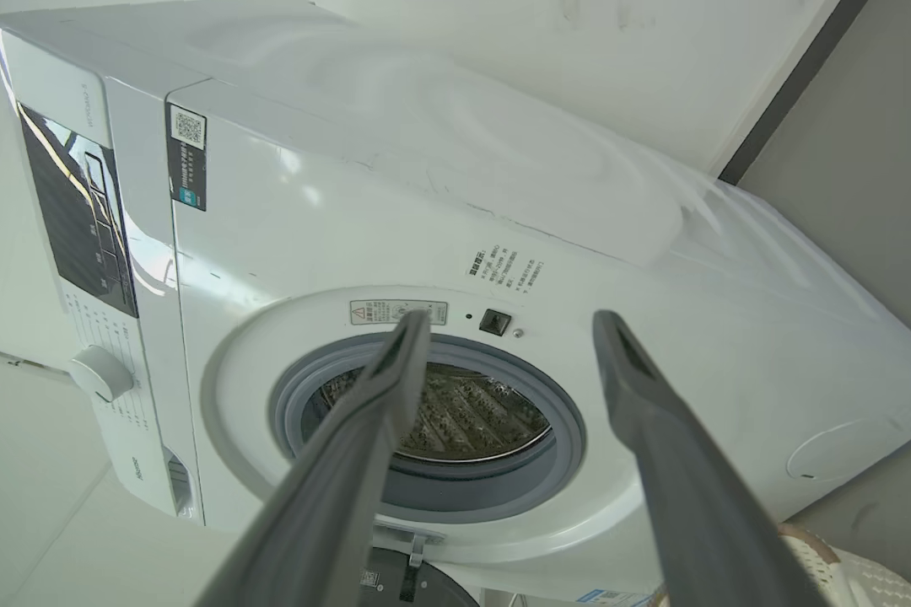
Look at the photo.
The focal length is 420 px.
How far should the jaws open to grab the control knob? It's about 5.5 cm across.
What depth would a depth sensor at the camera report for the control knob? About 37.7 cm.
